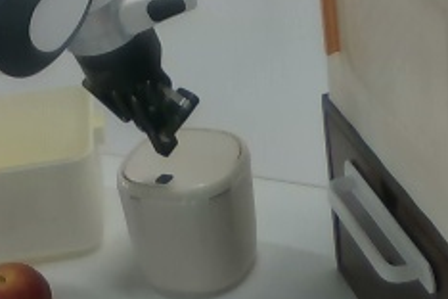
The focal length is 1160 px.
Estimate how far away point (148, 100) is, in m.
1.057
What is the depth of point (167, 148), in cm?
113.2
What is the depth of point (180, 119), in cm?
105.0
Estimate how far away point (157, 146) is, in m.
1.130
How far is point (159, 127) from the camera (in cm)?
110.2
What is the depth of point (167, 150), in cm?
113.5
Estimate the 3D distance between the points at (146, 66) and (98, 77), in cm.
4.3
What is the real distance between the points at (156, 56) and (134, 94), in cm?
4.6
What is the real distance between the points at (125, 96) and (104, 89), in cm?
5.1
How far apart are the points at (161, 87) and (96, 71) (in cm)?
6.5
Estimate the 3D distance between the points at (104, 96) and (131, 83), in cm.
9.1
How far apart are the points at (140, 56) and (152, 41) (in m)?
0.019
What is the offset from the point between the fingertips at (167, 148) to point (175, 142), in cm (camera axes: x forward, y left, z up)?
-1.4, -0.8, 0.5
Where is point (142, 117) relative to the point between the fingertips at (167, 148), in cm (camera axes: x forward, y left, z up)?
-6.7, 2.0, 2.3
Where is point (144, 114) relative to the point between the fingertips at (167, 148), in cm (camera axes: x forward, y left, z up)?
-7.7, 1.8, 2.6
